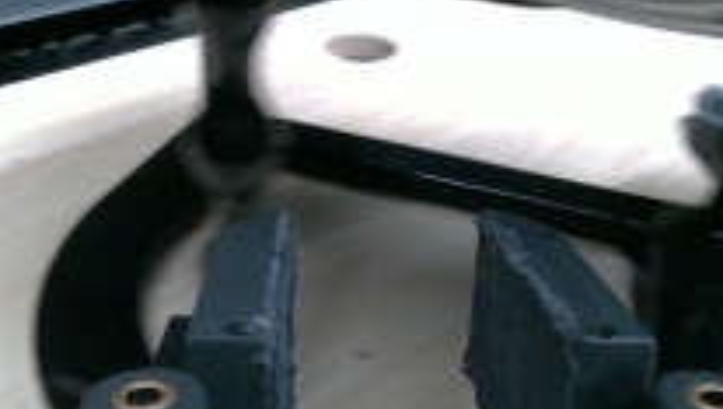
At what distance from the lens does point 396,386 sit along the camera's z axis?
270 millimetres

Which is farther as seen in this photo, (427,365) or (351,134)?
(351,134)

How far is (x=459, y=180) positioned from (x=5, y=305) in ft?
0.675

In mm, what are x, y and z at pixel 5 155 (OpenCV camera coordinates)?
(-185, -25, 384)

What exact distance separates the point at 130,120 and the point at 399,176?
0.163m

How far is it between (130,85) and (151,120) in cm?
4.8

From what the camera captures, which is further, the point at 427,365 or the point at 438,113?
the point at 438,113

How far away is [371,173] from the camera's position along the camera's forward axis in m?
0.370

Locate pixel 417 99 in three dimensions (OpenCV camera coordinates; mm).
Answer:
(33, -63, 463)

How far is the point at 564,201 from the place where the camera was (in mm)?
349

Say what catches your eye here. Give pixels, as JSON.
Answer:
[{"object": "base ring", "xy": [106, 277]}]

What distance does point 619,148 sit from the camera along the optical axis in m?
0.425

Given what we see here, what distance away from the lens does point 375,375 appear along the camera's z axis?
27.4 cm

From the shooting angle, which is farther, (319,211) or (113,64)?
(113,64)

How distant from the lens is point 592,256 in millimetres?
337

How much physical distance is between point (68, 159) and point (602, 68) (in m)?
0.343

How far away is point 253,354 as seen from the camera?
0.248 feet

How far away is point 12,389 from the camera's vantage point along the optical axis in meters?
0.256
